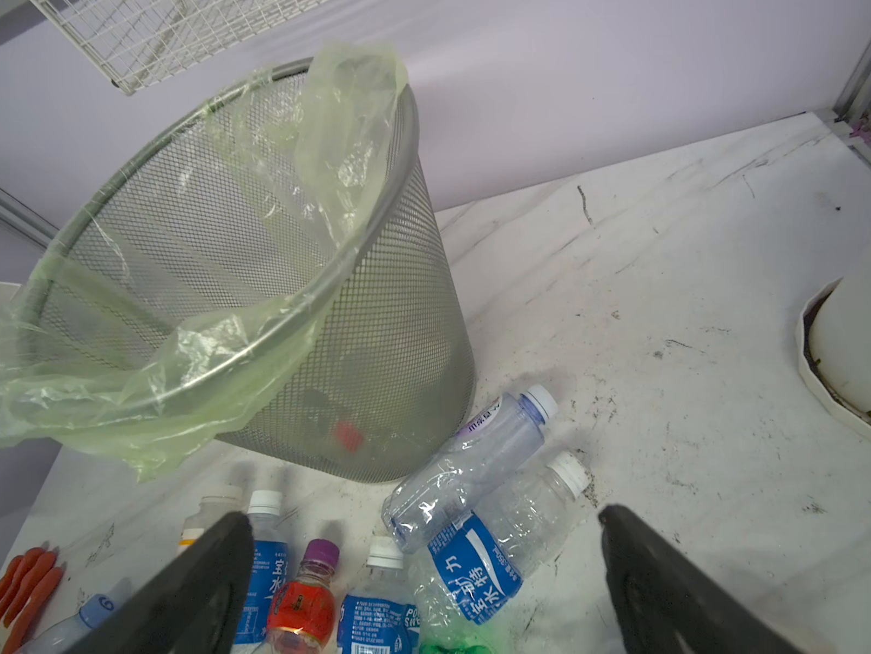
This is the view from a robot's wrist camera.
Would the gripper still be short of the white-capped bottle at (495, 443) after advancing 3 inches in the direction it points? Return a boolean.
True
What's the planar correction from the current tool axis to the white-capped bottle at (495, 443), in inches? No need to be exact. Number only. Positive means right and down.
3, 6
